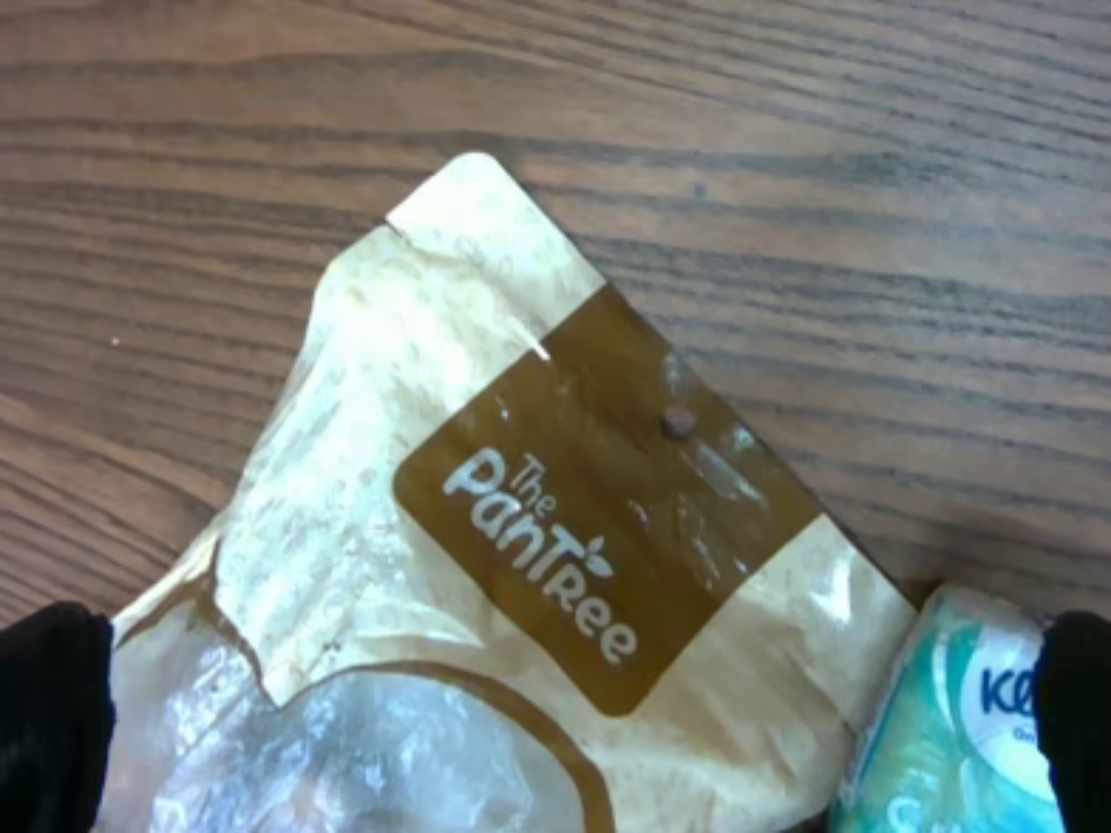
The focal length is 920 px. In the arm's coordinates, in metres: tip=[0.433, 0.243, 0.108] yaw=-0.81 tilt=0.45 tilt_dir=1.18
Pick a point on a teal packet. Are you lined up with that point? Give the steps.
Teal packet: pixel (962, 718)
Going straight down, the gripper lands at: (692, 472)
Error right in the picture ~ 0.053 m
Error up in the picture ~ -0.041 m
Picture right, in the arm's axes = (cos(yaw), sin(yaw)) = (cos(-0.81), sin(-0.81)) = (0.689, -0.724)
Picture up, in the arm's axes = (-sin(yaw), cos(yaw)) = (0.724, 0.689)
Move = error right * picture right + error up * picture up = 0.053 * (0.689, -0.724) + (-0.041) * (0.724, 0.689) = (0.007, -0.067) m
New position = tip + move = (0.433, 0.243) + (0.007, -0.067) = (0.440, 0.176) m
Distance to move = sqrt(0.007**2 + (-0.067)**2) = 0.067 m
Lined up (within 0.02 m)? 0.067 >= 0.02, so no
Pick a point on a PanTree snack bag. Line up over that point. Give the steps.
PanTree snack bag: pixel (545, 534)
Going straight down, the gripper lands at: (692, 472)
Error right in the picture ~ -0.028 m
Error up in the picture ~ -0.011 m
Picture right, in the arm's axes = (cos(yaw), sin(yaw)) = (cos(-0.81), sin(-0.81)) = (0.689, -0.724)
Picture up, in the arm's axes = (-sin(yaw), cos(yaw)) = (0.724, 0.689)
Move = error right * picture right + error up * picture up = -0.028 * (0.689, -0.724) + (-0.011) * (0.724, 0.689) = (-0.027, 0.013) m
New position = tip + move = (0.433, 0.243) + (-0.027, 0.013) = (0.406, 0.256) m
Distance to move = sqrt((-0.027)**2 + 0.013**2) = 0.030 m
Lined up to begin with (within 0.02 m)? 0.030 >= 0.02, so no
